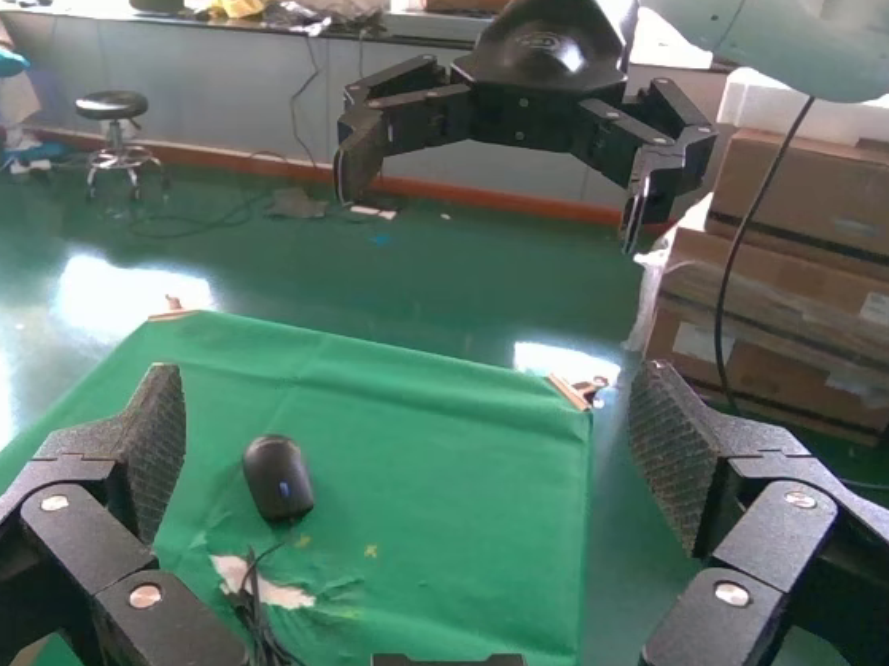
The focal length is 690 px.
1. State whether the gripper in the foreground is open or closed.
It is open.
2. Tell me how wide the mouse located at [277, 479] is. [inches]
2.3 inches
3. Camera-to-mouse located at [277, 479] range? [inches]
25.6 inches
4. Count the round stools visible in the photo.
There is one round stool.
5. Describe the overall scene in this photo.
A robot gripper's dark jaws frame a table covered with a green cloth, on which a black computer mouse and its cable lie. Another black gripper hangs above the far side of the table. Behind it are a shiny green floor, a stool on the left and stacked cardboard boxes on the right.
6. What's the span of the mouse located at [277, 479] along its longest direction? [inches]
3.3 inches
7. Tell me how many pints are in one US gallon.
Eight pints
